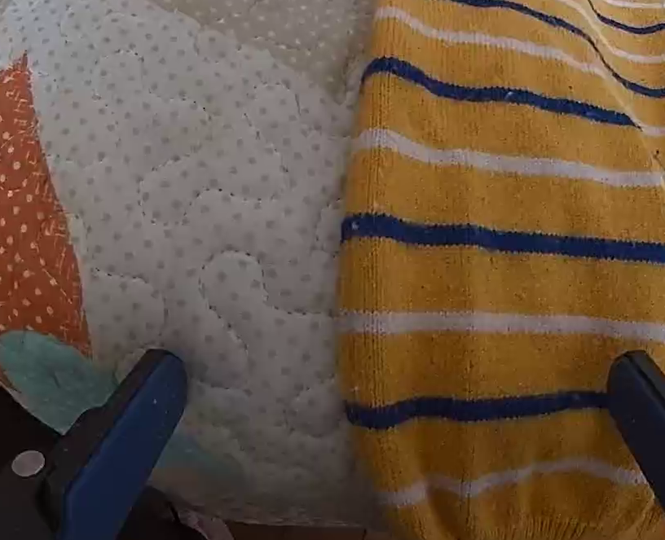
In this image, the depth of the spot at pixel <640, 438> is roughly 84 mm.
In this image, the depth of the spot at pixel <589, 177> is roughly 117 mm.
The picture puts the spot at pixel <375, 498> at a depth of 112 mm.
